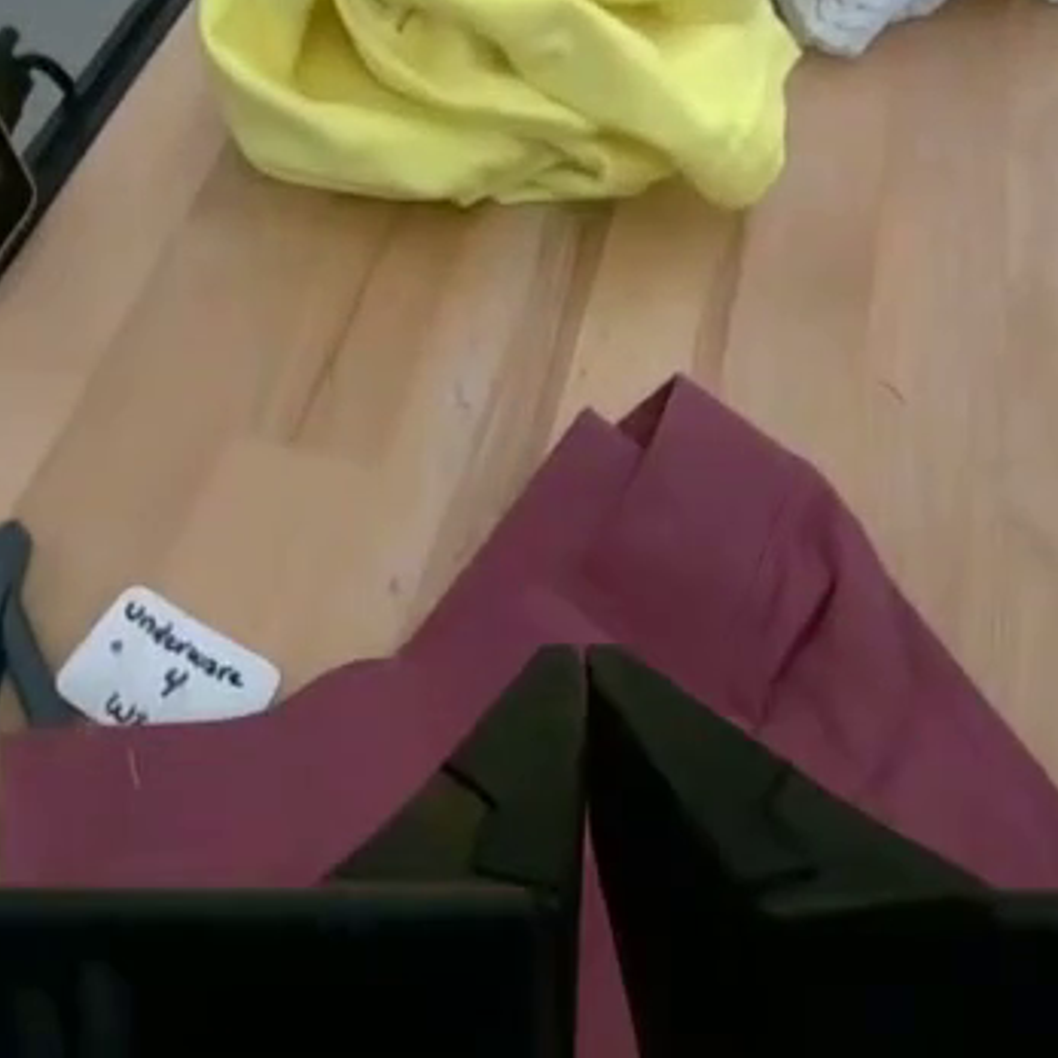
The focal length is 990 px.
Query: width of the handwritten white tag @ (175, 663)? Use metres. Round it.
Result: 0.03 metres
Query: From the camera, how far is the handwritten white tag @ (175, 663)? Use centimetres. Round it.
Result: It's about 26 centimetres away.
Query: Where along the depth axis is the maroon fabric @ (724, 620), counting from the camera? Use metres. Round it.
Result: It's 0.26 metres away.
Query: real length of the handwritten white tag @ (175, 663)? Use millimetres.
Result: About 45 millimetres.
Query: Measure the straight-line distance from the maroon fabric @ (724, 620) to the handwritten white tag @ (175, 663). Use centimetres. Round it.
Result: Estimated: 15 centimetres.
